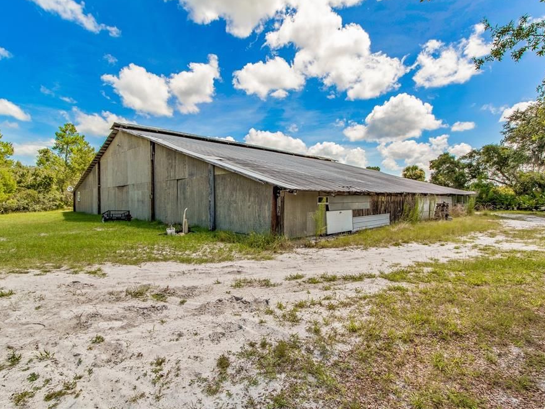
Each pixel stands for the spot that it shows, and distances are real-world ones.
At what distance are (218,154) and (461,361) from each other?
44.3 feet

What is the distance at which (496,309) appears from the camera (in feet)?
13.5

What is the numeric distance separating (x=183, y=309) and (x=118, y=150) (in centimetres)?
1797

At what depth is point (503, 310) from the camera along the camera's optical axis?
4.09m

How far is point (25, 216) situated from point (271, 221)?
23.7 m

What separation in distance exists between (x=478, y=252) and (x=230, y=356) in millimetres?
8690

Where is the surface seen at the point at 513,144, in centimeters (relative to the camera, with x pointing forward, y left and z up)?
(2842, -2533, 626)

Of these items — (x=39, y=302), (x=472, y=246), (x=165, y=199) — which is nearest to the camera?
(x=39, y=302)

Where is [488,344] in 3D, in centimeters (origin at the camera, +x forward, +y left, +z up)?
(322, -257, -167)

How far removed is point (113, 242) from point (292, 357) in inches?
334

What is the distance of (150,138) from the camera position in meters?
14.9

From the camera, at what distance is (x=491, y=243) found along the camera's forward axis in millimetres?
9841

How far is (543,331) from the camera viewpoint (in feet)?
11.5

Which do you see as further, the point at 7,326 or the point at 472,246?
the point at 472,246

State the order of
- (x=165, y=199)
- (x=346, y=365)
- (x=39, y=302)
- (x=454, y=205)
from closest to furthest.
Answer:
(x=346, y=365) < (x=39, y=302) < (x=165, y=199) < (x=454, y=205)

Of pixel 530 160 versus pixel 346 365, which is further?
pixel 530 160

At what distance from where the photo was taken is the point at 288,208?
9816mm

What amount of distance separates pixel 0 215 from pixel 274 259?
28.9 m

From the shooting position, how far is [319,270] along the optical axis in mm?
6366

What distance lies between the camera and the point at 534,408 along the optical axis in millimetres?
2332

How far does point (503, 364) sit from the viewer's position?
9.36 feet

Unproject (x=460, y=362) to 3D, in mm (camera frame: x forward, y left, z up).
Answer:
(2878, -2005, -1693)

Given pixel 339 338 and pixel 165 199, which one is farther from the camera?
pixel 165 199
